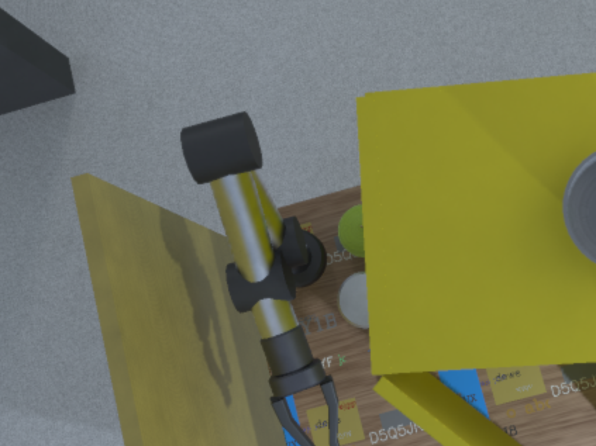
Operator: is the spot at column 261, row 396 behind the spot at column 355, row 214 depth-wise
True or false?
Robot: true
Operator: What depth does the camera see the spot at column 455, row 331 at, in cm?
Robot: 63.1 centimetres
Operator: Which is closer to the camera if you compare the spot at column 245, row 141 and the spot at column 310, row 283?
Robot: the spot at column 245, row 141
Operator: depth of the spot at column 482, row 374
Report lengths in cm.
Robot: 112.1 centimetres
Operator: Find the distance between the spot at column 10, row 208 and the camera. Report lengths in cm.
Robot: 223.5 centimetres
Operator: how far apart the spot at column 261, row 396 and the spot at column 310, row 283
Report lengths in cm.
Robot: 26.9 centimetres
